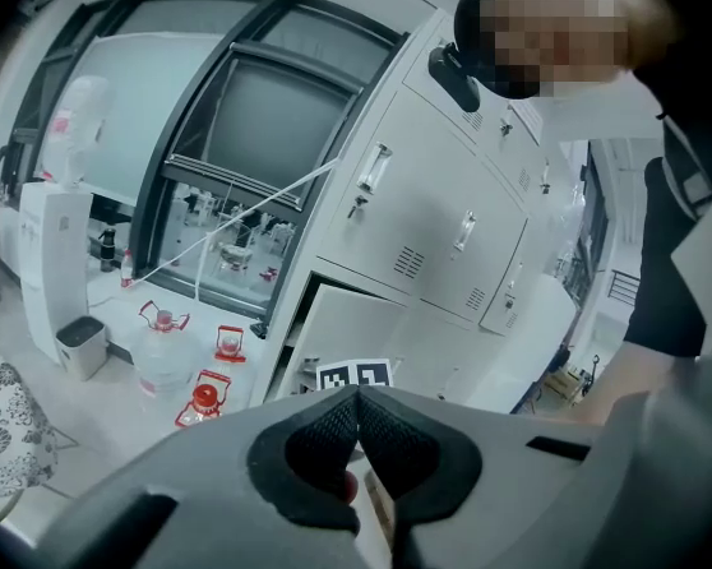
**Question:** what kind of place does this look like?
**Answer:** it looks like an indoor room, maybe an office or lab, with big dark-framed windows along one side.

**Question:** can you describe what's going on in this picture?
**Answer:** a grey gripper with dark jaws pokes in from the bottom of a tilted, wide-angle view of a room. there are pale metal cabinets in the middle, with a water dispenser and some big clear bottles over on the left. a person in dark clothing is partly visible on the right, with their face blurred out.

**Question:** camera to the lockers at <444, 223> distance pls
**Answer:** about 17.5 inches

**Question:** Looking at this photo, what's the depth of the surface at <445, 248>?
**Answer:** about 18.4 inches

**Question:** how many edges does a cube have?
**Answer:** a cube has 12 edges.

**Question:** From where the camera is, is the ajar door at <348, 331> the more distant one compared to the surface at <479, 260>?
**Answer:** no

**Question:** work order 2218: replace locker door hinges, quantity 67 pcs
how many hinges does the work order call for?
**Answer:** it calls for 67 pcs.

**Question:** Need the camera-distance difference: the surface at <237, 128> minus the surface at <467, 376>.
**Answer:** about 6.5 inches

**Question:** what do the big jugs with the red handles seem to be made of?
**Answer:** they seem to be made of clear plastic.

